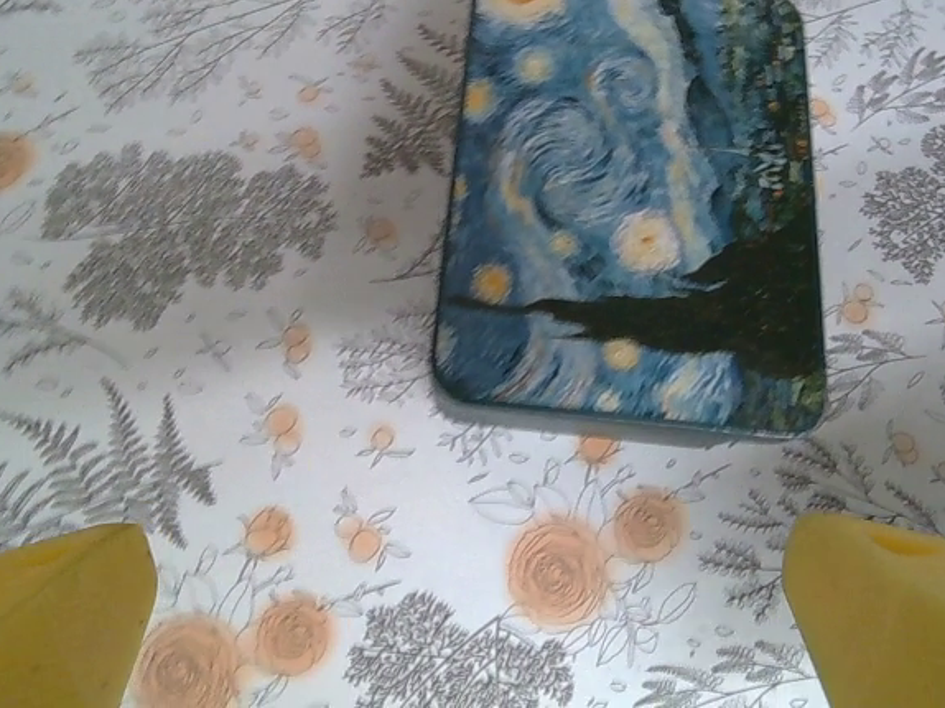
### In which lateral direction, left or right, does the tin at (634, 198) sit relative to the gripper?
right

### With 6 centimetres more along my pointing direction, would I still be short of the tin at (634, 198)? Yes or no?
yes

